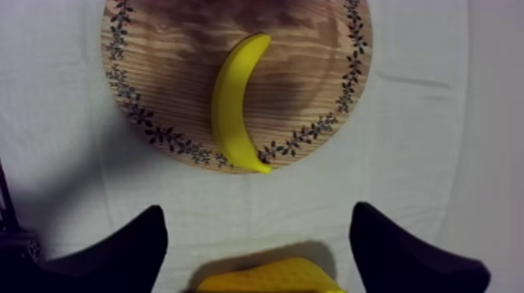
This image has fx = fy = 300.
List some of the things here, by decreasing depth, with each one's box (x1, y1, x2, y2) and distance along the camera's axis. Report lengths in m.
- yellow banana: [211, 34, 271, 174]; 0.290 m
- round wooden board: [101, 0, 372, 173]; 0.285 m

